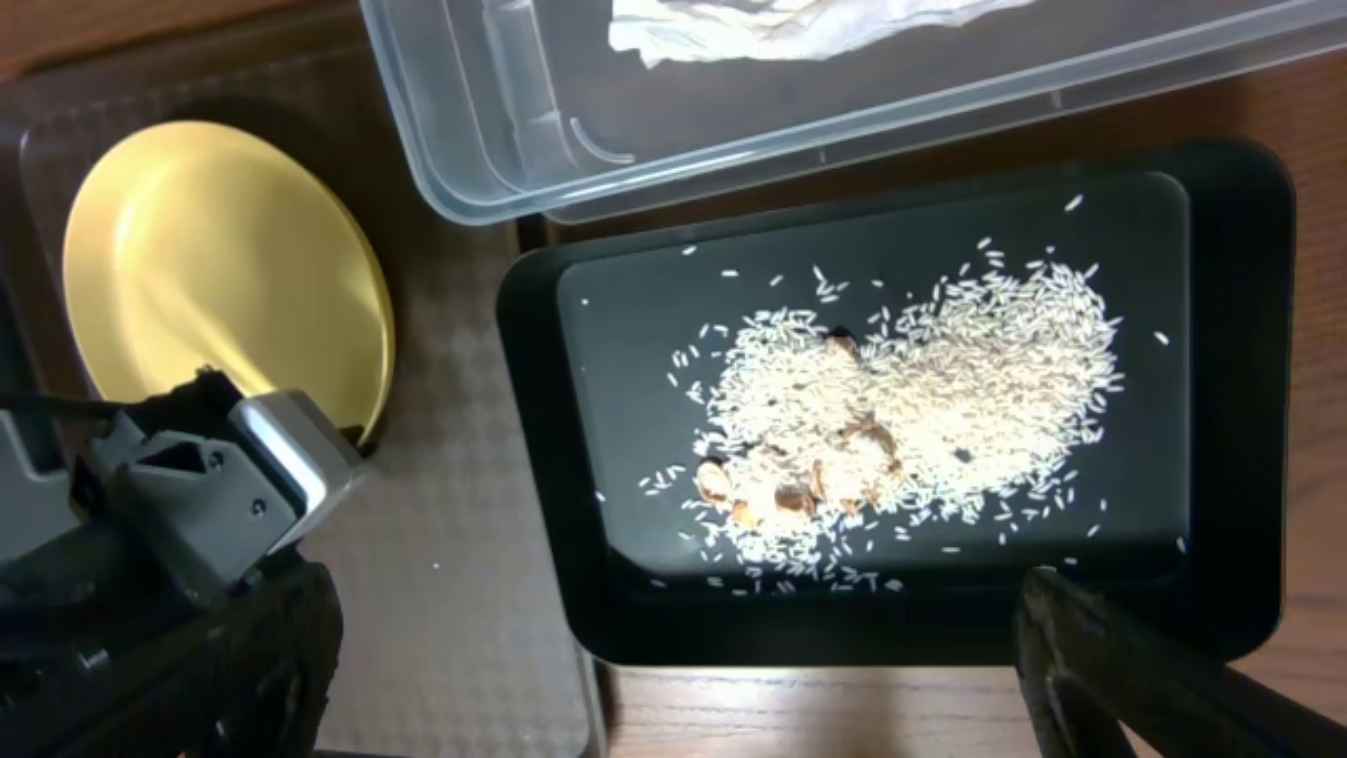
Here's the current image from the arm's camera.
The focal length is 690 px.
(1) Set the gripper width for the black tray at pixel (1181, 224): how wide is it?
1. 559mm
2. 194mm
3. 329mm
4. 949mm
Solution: 2.
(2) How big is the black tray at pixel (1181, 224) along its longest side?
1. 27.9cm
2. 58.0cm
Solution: 1.
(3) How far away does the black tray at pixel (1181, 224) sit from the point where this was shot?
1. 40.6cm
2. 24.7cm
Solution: 2.
